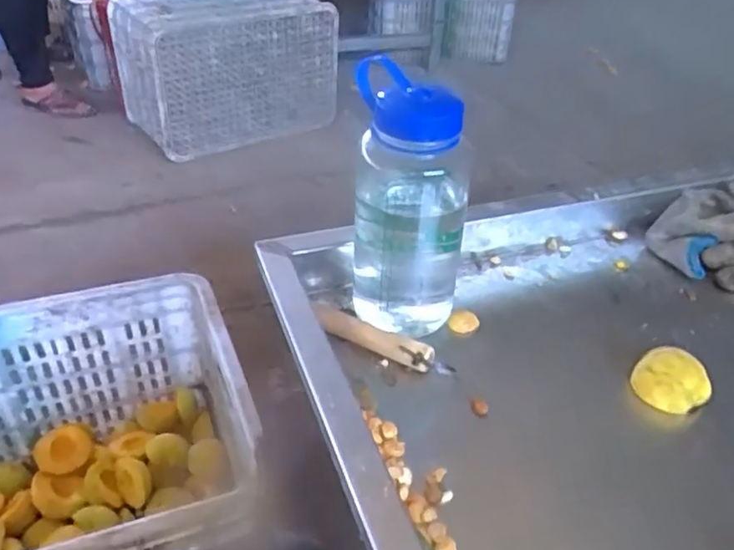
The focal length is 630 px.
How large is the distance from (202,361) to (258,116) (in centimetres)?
95.1

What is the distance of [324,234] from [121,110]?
1418mm

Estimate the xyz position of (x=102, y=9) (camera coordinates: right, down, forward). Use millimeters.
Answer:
(-730, -733, 1736)

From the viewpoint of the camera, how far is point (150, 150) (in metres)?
1.676

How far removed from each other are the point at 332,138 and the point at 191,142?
0.422 m

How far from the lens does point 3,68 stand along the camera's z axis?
1.887m

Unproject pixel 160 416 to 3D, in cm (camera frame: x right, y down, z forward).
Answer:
(-28.2, 19.3, 86.8)

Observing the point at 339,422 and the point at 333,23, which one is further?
the point at 333,23

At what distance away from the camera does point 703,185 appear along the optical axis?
0.705 m

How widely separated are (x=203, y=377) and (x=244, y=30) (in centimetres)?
92.9

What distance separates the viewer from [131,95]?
5.510ft

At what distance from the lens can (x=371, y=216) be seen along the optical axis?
1.778 feet

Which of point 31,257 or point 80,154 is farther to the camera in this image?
point 80,154

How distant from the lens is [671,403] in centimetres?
50.2

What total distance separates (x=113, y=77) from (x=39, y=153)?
18.97 inches

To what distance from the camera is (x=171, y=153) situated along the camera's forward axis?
1603 mm

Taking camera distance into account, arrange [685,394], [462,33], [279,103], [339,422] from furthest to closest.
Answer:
[462,33], [279,103], [685,394], [339,422]

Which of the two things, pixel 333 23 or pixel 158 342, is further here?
pixel 333 23

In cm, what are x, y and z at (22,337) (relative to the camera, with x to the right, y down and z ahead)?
(-41.8, 7.6, 77.3)

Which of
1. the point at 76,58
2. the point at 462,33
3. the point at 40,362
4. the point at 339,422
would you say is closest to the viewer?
the point at 339,422

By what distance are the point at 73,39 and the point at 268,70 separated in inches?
30.59

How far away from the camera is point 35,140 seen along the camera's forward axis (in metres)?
1.608

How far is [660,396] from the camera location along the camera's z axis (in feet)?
1.649
